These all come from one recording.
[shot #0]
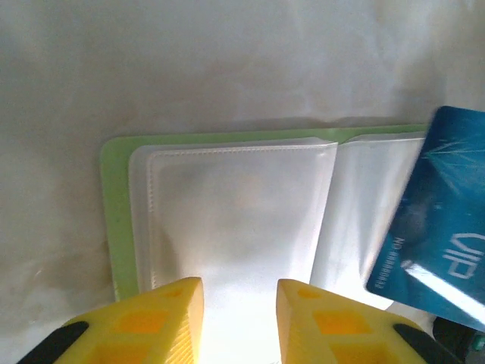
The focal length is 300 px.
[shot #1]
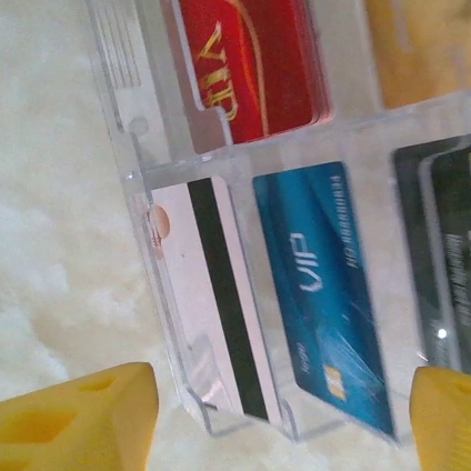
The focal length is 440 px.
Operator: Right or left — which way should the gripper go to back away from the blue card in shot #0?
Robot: left
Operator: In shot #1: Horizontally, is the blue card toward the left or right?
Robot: right
